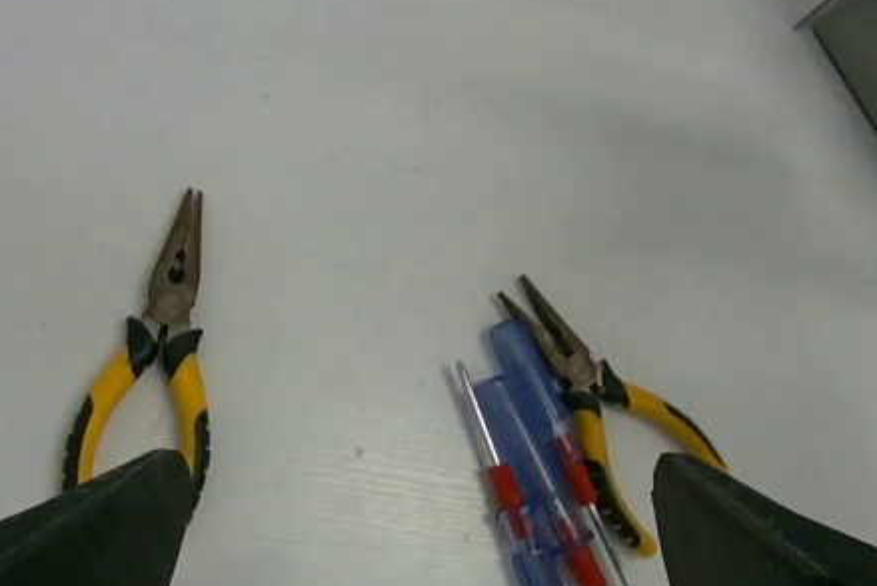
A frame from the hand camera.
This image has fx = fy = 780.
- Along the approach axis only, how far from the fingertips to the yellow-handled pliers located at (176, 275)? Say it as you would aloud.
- Eighteen centimetres.
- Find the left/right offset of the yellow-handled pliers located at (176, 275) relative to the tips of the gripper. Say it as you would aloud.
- Left: twelve centimetres.
